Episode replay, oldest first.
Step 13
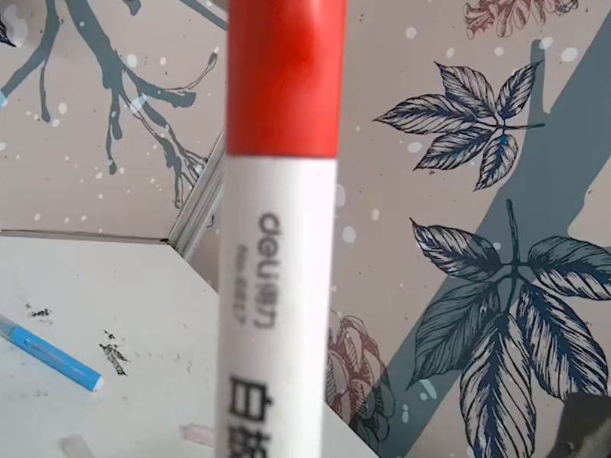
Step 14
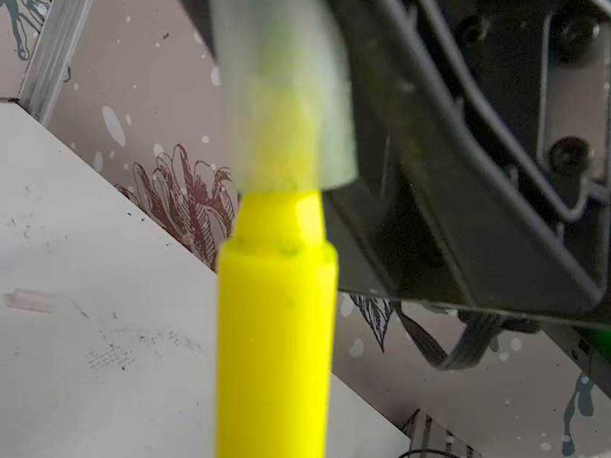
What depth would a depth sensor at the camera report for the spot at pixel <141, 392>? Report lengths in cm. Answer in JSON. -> {"result_cm": 42.8}
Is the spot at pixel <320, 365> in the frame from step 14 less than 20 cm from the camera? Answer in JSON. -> {"result": true}
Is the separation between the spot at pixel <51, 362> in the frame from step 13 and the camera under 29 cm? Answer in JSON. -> {"result": false}
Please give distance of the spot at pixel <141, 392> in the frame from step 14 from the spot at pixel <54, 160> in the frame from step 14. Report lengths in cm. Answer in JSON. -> {"result_cm": 37.0}
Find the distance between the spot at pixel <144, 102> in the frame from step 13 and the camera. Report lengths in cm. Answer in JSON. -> {"result_cm": 73.3}
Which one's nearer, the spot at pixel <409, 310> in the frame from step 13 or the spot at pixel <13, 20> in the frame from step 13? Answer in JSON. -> {"result": "spot at pixel <13, 20> in the frame from step 13"}
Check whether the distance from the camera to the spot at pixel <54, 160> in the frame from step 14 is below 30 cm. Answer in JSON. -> {"result": false}
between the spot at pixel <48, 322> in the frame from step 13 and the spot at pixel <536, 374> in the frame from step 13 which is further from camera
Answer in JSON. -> {"result": "spot at pixel <536, 374> in the frame from step 13"}
